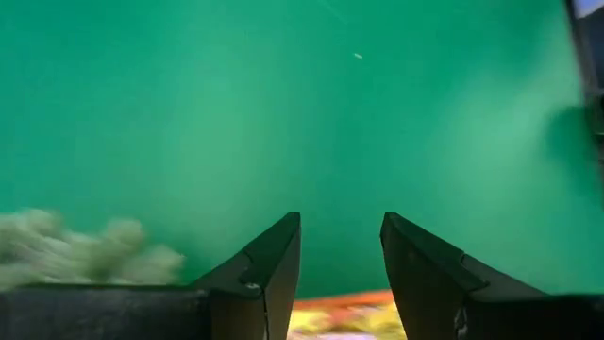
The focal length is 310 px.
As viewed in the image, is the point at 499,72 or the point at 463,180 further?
the point at 499,72

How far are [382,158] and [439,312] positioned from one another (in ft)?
0.644

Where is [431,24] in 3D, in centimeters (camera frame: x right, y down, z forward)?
(12.5, -14.6, 29.8)

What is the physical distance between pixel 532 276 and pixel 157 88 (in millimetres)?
336

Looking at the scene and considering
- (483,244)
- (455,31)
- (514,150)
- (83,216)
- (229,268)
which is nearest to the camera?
(229,268)

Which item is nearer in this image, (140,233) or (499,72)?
(140,233)

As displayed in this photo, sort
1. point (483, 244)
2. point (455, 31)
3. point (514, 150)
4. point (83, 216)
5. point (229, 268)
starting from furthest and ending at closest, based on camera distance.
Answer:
point (455, 31), point (514, 150), point (483, 244), point (83, 216), point (229, 268)

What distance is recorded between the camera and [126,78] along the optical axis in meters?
0.234

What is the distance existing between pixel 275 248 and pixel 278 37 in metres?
0.236

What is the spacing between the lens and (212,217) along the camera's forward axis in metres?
0.219

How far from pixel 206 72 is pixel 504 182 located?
27.0 centimetres

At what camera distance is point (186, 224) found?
215mm

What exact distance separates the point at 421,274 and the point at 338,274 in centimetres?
15.9

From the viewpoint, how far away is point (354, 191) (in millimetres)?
241

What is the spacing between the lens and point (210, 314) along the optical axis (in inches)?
1.45

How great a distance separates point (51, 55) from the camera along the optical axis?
0.229m

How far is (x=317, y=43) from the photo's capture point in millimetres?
270

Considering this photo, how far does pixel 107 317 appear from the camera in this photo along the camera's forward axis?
1.42 inches

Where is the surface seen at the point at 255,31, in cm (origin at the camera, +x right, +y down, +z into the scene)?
(-4.3, -12.2, 26.4)

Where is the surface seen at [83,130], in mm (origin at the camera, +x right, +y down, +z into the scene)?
(-160, -30, 219)

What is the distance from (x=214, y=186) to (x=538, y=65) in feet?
1.103

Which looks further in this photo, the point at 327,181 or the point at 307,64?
the point at 307,64

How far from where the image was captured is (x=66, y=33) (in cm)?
23.6
